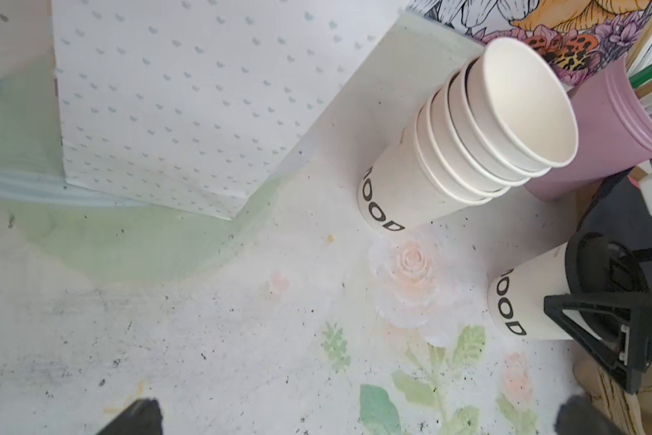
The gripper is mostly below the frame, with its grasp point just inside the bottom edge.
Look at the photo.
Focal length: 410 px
How far in the gripper's pointing direction does the small white paper cup at <519, 289> lie beyond the fingertips? -> 9.5 in
What's the left-right separation from the fingertips to the small white paper cup at <519, 289>? -> right 5.7 in
